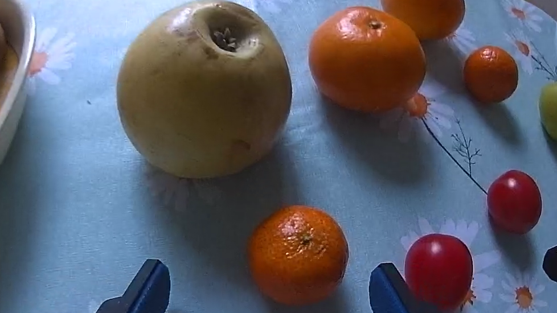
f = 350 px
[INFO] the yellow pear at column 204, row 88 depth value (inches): 4
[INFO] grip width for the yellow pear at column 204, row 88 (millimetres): 65
